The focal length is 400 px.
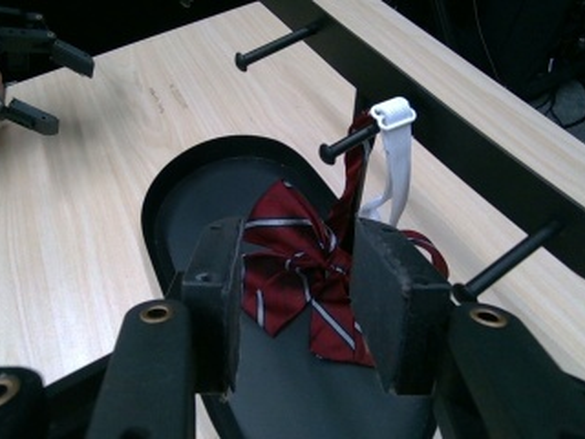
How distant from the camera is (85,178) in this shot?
390mm

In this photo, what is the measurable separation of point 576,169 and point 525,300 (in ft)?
0.503

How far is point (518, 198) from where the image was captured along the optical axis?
0.462ft

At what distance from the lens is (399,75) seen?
0.157 m

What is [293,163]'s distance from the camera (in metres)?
0.369

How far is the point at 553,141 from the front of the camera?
1.315 ft

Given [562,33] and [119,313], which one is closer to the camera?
[119,313]

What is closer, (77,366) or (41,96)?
(77,366)

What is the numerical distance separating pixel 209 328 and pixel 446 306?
0.043 meters

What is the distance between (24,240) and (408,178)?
348 mm

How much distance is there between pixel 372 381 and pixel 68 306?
24.4cm

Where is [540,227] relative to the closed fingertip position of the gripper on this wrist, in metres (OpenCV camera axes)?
(0.080, -0.004, 0.021)

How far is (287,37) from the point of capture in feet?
0.605

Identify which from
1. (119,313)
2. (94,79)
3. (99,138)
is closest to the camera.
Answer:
(119,313)

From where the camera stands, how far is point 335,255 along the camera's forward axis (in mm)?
254

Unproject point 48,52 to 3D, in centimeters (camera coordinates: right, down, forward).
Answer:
(-24.0, -16.5, 36.9)

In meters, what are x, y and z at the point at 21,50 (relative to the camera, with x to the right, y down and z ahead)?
(-0.263, -0.164, 0.361)

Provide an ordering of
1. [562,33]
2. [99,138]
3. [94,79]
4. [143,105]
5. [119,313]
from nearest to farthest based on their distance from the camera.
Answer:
[119,313]
[99,138]
[143,105]
[94,79]
[562,33]

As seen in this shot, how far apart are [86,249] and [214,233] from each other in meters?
0.300

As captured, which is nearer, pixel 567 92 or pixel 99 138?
pixel 99 138

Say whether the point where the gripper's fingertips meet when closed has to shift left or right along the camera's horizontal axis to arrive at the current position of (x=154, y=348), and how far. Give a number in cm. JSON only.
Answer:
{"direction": "left", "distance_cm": 2.0}

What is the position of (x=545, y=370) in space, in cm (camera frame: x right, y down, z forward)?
(3.5, 2.1, 5.9)

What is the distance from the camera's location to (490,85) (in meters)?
0.451

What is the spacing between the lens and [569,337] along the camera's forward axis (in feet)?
0.964

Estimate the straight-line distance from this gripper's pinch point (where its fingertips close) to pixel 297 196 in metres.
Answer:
0.138

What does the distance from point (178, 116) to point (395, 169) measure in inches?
13.22

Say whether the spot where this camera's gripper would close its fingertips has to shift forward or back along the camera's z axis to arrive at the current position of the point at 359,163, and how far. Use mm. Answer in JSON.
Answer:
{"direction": "forward", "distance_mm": 87}
